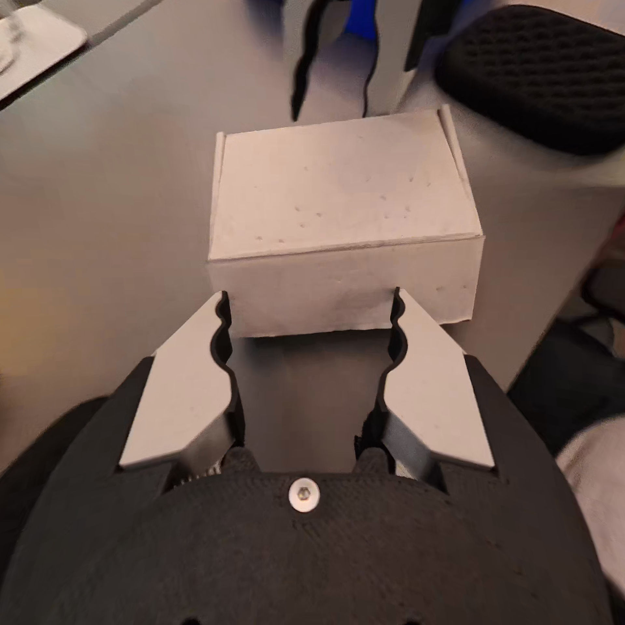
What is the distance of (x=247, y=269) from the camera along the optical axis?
0.15 metres

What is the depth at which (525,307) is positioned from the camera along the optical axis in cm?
18.0

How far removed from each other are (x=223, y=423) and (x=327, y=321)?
0.328ft

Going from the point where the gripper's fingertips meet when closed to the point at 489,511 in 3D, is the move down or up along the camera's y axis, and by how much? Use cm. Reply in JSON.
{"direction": "down", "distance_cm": 5.3}

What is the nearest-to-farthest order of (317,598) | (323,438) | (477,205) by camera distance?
(317,598)
(323,438)
(477,205)

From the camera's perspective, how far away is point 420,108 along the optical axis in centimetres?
24.9

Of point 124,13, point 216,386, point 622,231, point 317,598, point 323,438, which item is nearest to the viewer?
point 317,598

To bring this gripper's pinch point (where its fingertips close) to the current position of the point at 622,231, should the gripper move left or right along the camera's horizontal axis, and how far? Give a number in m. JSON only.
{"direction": "right", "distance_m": 1.074}

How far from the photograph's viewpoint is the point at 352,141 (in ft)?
0.56

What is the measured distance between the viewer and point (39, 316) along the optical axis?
0.21m

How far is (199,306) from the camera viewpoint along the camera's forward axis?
20.3cm

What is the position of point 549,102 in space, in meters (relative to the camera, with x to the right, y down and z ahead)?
(0.191, -0.169, 0.211)

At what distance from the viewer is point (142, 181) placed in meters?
0.25

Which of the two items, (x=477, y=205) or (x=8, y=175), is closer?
(x=477, y=205)

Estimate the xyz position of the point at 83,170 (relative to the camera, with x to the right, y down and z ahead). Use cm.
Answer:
(-23.0, -14.2, 26.3)

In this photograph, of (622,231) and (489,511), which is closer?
(489,511)

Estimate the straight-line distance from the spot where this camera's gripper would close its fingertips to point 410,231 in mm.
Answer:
62

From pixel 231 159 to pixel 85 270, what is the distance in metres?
0.16

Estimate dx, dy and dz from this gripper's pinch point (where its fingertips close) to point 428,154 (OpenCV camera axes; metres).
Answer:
(0.071, -0.082, 0.007)

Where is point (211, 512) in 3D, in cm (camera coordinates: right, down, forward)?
(-1.8, 3.7, 4.8)

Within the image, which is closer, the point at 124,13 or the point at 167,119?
the point at 167,119

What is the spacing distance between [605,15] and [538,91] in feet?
0.55

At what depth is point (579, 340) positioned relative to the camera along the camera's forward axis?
315 millimetres

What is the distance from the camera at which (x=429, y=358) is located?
0.09 metres

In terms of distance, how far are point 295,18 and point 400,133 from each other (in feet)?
0.33

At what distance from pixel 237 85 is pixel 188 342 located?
12.63 inches

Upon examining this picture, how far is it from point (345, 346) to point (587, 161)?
250mm
